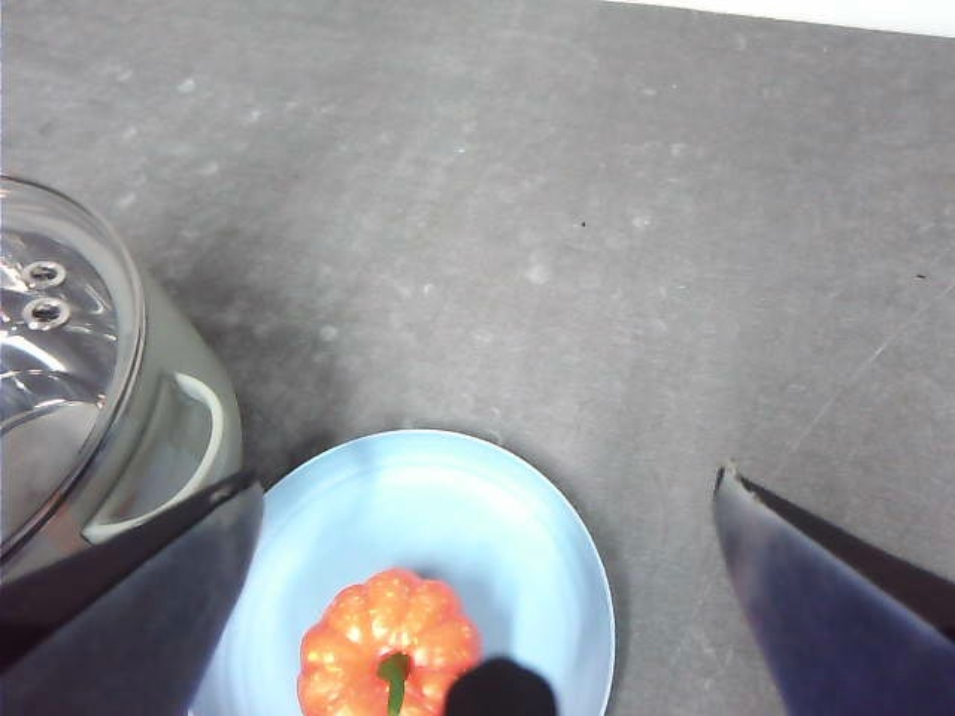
Q: After mirroring the image top-to-bottom, is the lid @ [70, 294] on the right or left side?
A: right B: left
A: B
Q: Starting from the centre of the picture, which direction leads toward the lid @ [70, 294], right or left?
A: right B: left
A: B
